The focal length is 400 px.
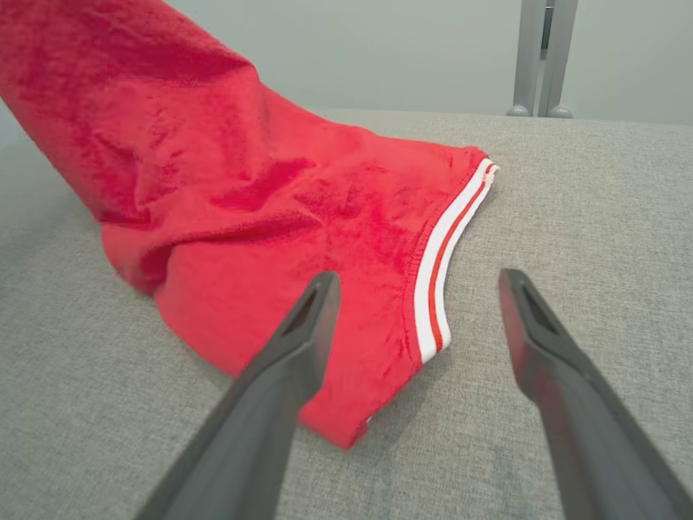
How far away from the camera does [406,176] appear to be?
27.3 cm

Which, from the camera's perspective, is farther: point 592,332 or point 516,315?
point 592,332

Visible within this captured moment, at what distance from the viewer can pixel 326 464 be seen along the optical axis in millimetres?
175

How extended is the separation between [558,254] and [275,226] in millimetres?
171

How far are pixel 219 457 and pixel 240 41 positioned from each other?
858mm

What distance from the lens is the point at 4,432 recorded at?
226 mm

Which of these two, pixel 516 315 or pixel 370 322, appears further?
pixel 370 322

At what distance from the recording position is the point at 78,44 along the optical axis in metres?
0.26

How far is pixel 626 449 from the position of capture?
0.06 meters

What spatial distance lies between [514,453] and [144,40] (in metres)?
0.32

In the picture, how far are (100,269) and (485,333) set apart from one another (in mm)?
257

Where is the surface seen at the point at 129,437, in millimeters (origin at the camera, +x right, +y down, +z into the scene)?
(-103, 85, 206)

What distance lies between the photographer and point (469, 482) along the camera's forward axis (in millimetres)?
156

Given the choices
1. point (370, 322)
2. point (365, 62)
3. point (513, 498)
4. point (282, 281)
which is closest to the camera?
point (513, 498)

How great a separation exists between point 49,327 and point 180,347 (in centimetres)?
9.8

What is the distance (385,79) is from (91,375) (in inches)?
25.74

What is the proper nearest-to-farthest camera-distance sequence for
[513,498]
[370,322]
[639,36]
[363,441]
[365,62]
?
[513,498] → [363,441] → [370,322] → [639,36] → [365,62]

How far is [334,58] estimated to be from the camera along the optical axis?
0.73m

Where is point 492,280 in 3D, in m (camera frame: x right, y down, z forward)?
(0.083, 0.012, 0.219)

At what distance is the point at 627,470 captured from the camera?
0.05 metres

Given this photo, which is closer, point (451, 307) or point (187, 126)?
point (451, 307)

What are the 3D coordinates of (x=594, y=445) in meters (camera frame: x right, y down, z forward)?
(0.040, 0.030, 0.059)

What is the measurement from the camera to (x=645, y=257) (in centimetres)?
20.9
